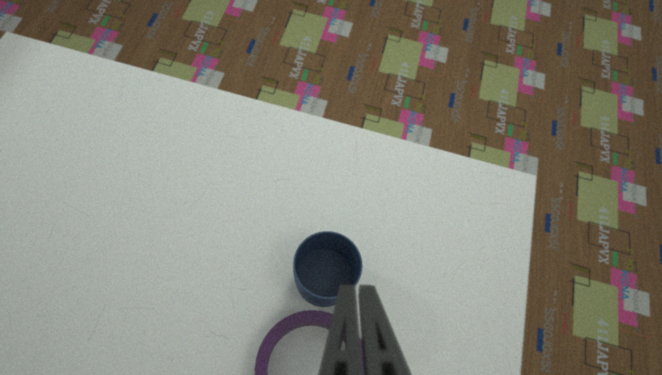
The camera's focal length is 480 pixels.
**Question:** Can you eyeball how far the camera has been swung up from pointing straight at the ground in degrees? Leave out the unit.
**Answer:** 25

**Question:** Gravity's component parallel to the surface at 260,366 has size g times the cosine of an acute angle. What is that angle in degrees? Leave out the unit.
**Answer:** 90

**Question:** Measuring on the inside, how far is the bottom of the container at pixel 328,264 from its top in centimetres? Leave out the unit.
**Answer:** 4.1

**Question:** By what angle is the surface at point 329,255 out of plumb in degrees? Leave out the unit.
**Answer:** 89

